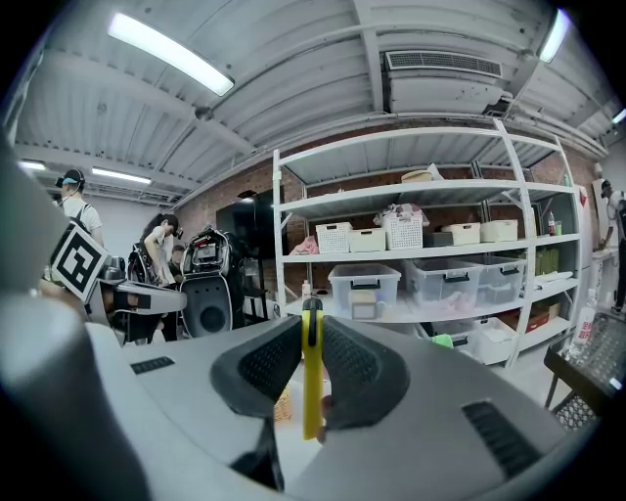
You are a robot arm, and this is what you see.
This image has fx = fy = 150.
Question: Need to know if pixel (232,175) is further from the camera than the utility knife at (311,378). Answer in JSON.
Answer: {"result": true}

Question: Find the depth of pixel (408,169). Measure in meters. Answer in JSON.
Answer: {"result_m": 1.261}

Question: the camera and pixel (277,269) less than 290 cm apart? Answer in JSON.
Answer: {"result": true}

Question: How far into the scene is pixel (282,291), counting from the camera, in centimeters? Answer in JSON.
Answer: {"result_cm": 116.9}

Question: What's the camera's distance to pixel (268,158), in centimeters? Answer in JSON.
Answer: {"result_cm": 201.3}

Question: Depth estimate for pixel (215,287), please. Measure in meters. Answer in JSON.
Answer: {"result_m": 0.787}

